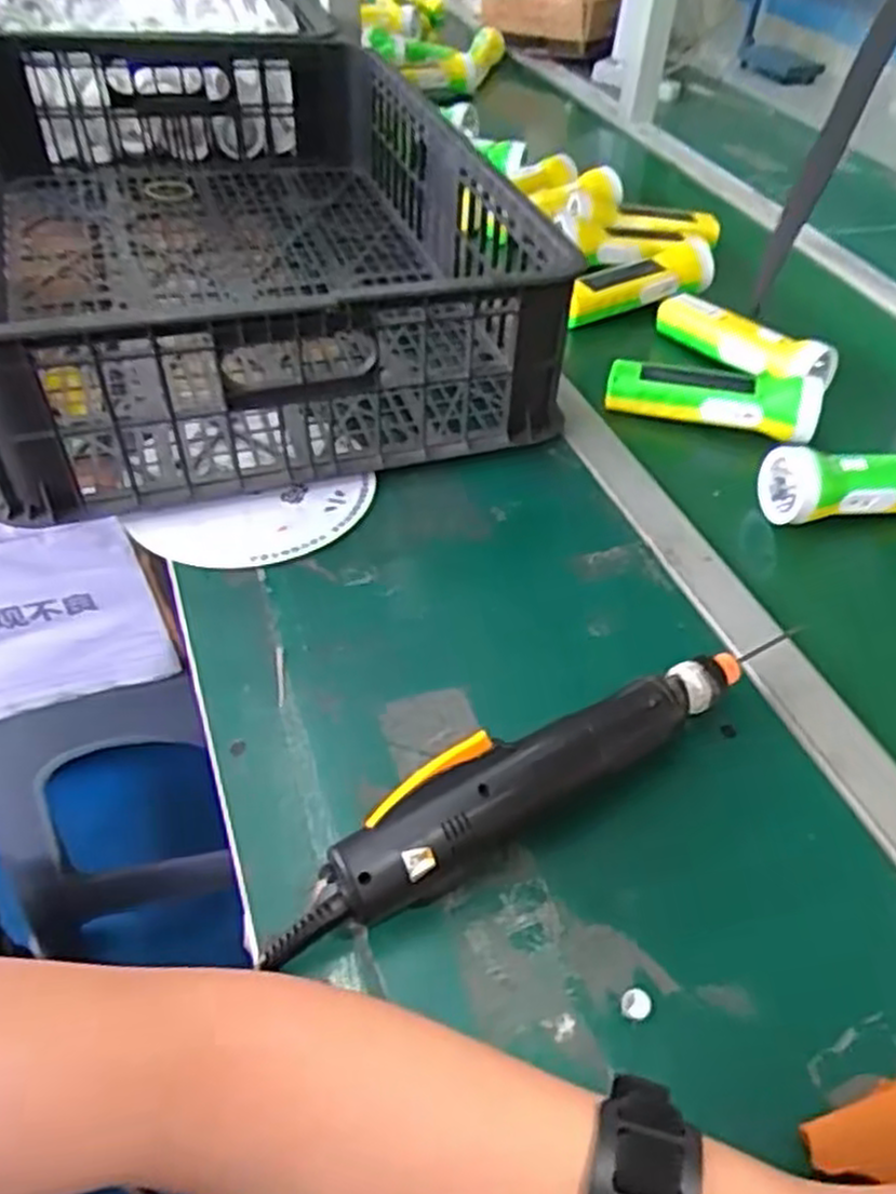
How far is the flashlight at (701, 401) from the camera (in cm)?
68.6
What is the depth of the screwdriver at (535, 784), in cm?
42.6
